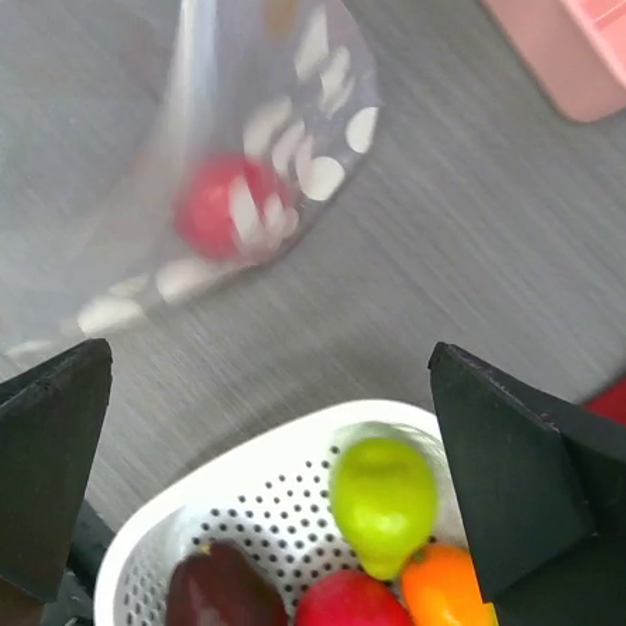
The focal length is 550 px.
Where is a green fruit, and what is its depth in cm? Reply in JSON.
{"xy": [384, 499], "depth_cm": 32.7}
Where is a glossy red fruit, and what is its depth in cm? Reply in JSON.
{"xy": [347, 598], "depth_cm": 33.5}
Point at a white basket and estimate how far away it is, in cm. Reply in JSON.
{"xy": [258, 498], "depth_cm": 39.2}
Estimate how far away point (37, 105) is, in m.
0.403
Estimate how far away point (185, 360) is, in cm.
39.8
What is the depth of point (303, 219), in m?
0.404
